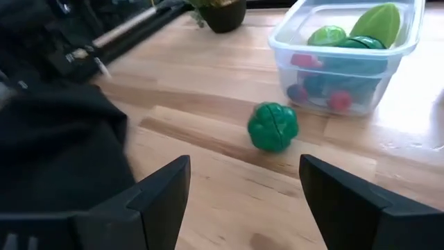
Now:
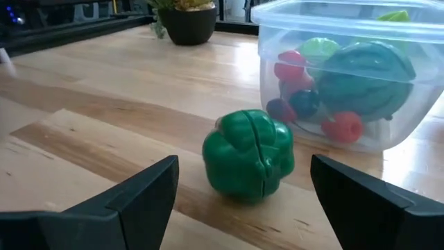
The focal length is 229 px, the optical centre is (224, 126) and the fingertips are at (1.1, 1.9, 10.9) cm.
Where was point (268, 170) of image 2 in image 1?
[281, 136]
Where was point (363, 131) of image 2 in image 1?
[352, 101]
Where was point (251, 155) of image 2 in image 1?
[272, 129]
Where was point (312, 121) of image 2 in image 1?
[320, 97]
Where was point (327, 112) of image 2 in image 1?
[329, 90]
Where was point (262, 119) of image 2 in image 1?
[277, 109]
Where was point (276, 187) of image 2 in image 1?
[289, 143]
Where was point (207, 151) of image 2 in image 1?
[249, 128]
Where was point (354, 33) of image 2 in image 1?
[330, 55]
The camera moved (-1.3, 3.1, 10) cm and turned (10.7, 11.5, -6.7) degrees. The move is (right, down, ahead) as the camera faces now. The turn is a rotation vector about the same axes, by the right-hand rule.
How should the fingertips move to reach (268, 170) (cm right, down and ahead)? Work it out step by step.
Match in image 1: (281, 136)
Lens distortion: small
Without the rotation = (281, 136) rotated by (-10.7, -11.5, 6.7) degrees = (231, 183)
Disparity in x = 231 - 268 = -37 px
Pixels from centre = 231 - 224 = 7 px
Depth = (focal length * move right - pixels from centre * move ahead) / disparity = (229 * (-1.3) - 7 * 10) / (-37) = (-297.7 - 70) / (-37) = -367.7 / (-37) = 9.9 cm
Right of the camera = (x - centre x) * depth / focal length = (268 - 224) * 9.9 / 229 = 1.9 cm
Down from the camera = (y - centre y) * depth / focal length = (170 - 126) * 9.9 / 229 = 1.9 cm
Offset = (right, down, depth) - fingertips = (1.9, 1.9, 9.9) - (1.1, 1.9, 10.9) = (0.8, 0.0, -1.0) cm
Is that point where the fingertips would close? yes
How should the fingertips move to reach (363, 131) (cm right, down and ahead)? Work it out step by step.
Match in image 1: (352, 101)
Lens distortion: small
Without the rotation = (352, 101) rotated by (-10.7, -11.5, 6.7) degrees = (297, 156)
Disparity in x = 297 - 363 = -66 px
Pixels from centre = 297 - 224 = 73 px
Depth = (focal length * move right - pixels from centre * move ahead) / disparity = (229 * (-1.3) - 73 * 10) / (-66) = (-297.7 - 730) / (-66) = -1027.7 / (-66) = 15.6 cm
Right of the camera = (x - centre x) * depth / focal length = (363 - 224) * 15.6 / 229 = 9.5 cm
Down from the camera = (y - centre y) * depth / focal length = (131 - 126) * 15.6 / 229 = 0.3 cm
Offset = (right, down, depth) - fingertips = (9.5, 0.3, 15.6) - (1.1, 1.9, 10.9) = (8.4, -1.6, 4.7) cm
Is that point where the fingertips would close? no
